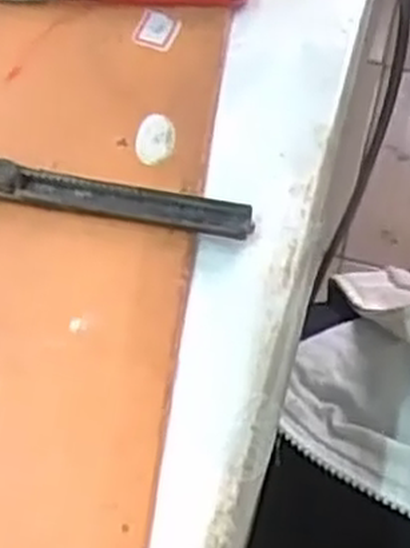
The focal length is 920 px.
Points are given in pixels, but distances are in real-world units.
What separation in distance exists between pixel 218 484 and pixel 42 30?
0.561ft

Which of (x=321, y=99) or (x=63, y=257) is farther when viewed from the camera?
(x=321, y=99)

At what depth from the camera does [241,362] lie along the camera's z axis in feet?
0.86

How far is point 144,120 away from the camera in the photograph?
30.2cm

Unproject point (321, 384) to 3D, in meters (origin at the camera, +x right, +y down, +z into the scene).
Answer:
(0.047, 0.044, 0.376)

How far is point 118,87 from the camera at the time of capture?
12.24 inches

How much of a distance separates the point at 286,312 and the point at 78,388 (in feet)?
0.21

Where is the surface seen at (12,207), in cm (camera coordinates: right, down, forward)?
(-6.0, -2.1, 28.4)

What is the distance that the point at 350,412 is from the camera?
0.37 metres

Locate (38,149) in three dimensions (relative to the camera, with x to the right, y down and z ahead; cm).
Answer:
(-5.5, -4.1, 29.8)

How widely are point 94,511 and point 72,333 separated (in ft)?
0.17

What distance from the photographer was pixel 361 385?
37.1 cm

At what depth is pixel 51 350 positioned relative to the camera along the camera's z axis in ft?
0.86

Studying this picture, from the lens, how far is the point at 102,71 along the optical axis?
314mm

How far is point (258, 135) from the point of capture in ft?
0.98

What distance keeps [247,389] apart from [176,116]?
3.83 inches

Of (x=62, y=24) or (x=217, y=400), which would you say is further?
(x=62, y=24)

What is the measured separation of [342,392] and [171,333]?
0.422 feet

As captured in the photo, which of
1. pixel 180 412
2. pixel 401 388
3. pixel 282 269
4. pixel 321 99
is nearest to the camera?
pixel 180 412

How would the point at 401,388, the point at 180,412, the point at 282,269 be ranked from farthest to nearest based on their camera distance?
the point at 401,388, the point at 282,269, the point at 180,412

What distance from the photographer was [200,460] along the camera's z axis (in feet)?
0.81

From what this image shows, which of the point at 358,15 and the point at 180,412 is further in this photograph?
the point at 358,15
